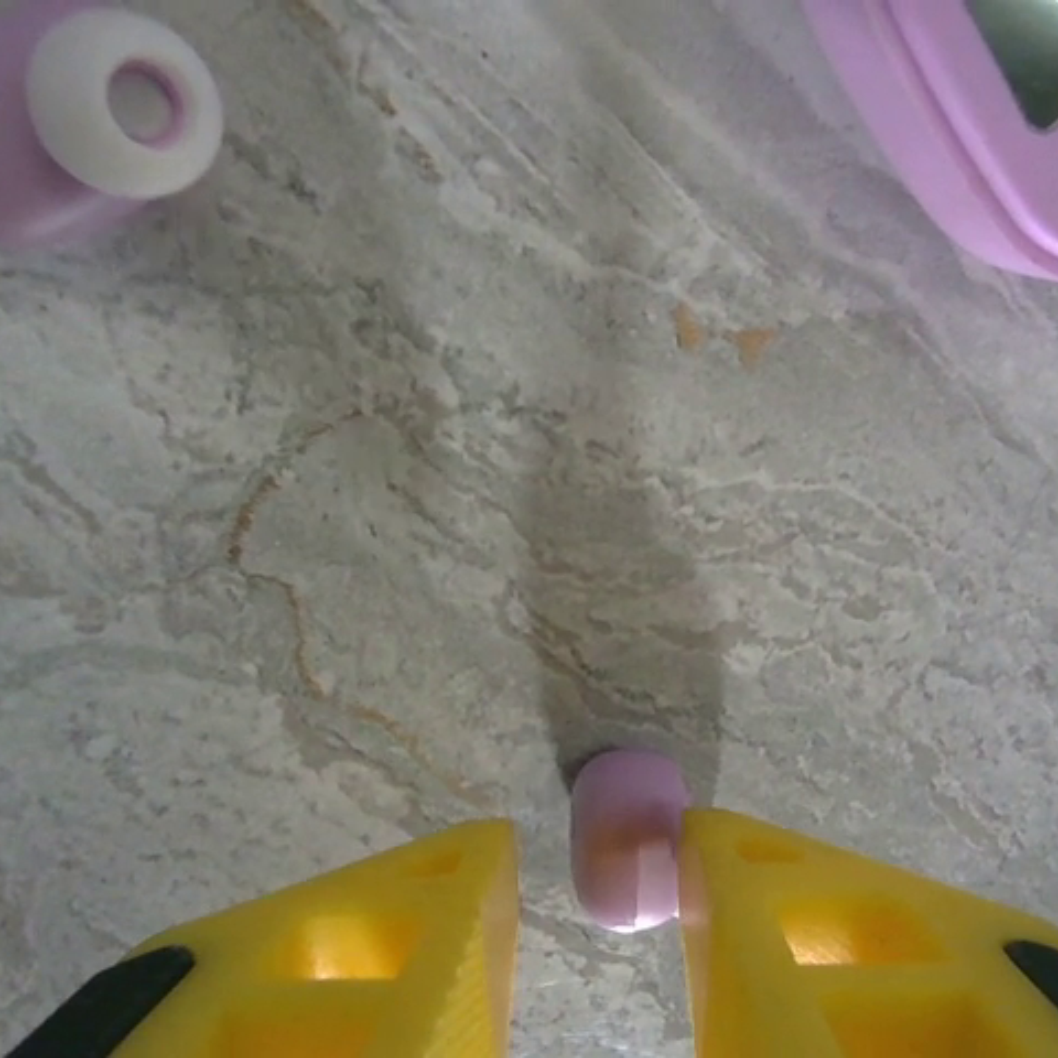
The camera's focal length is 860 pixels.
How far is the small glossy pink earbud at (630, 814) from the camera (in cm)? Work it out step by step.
Physical size ≈ 2.0 cm
Endpoints: (630, 750), (630, 929)
Size in the image = 929 − 750 = 179 px
Distance from the camera = focal length × physical size ÷ size in the image = 860 × 2.0 ÷ 179 = 9.6 cm
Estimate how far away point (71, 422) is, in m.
0.08
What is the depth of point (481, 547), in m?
0.09
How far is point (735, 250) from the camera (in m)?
0.09
